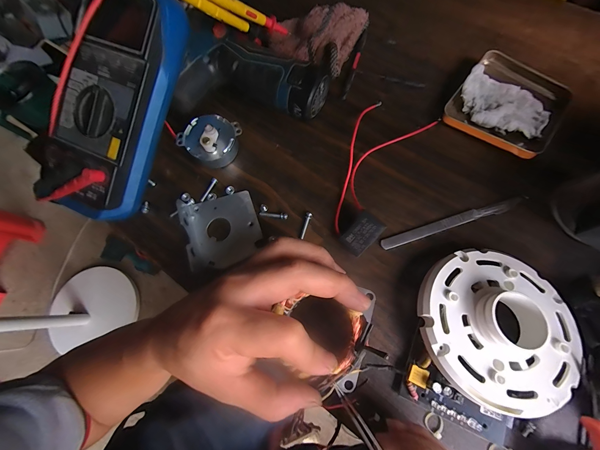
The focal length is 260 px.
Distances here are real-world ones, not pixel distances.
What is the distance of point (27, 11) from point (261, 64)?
58.93 inches

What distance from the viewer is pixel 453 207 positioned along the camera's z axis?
245 millimetres

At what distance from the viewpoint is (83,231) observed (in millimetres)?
1067

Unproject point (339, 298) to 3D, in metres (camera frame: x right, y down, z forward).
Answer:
(0.025, 0.046, 0.164)

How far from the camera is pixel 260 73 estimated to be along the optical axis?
0.26m

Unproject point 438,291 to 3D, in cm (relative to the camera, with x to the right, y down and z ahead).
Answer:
(10.7, 5.1, 20.2)

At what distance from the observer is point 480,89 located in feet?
0.90

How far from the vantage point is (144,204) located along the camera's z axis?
26.0 cm

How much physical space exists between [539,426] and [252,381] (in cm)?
21.1

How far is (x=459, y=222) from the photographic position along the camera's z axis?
239 millimetres

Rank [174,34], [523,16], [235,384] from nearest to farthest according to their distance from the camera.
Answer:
[235,384], [174,34], [523,16]

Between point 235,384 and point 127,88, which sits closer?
point 235,384

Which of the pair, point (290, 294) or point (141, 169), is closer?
point (290, 294)

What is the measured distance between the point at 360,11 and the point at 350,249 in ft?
0.95

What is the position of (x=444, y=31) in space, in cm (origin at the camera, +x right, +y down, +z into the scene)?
(17.6, -23.5, 31.8)

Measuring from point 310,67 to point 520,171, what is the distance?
0.22 metres

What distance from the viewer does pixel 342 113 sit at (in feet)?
0.92

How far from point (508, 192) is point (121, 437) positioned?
0.60 metres

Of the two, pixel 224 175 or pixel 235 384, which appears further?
pixel 224 175

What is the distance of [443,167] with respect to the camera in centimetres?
26.3

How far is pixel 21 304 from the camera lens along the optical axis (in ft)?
3.33

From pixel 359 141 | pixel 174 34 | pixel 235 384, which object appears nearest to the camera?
pixel 235 384

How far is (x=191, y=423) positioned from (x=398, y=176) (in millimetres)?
410
